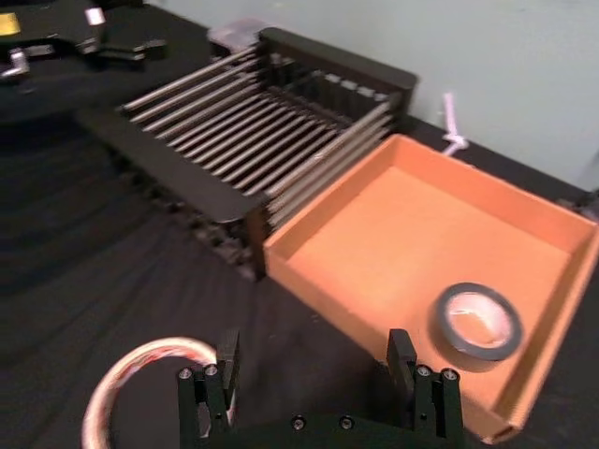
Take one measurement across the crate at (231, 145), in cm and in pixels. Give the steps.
Real size ≈ 24.9 cm
Edge pixels: (161, 203), (318, 43)
Apparent size = √((318 - 161)² + (203 - 43)²) = 224 px
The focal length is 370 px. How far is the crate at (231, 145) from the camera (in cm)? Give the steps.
Depth = focal length · real size / apparent size = 370 · 24.9 / 224 = 41.1 cm
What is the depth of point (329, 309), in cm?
27.7
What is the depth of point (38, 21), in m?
0.338
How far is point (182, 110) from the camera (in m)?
0.411
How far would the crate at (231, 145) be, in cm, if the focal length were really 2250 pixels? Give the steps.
Depth = focal length · real size / apparent size = 2250 · 24.9 / 224 = 250.1 cm
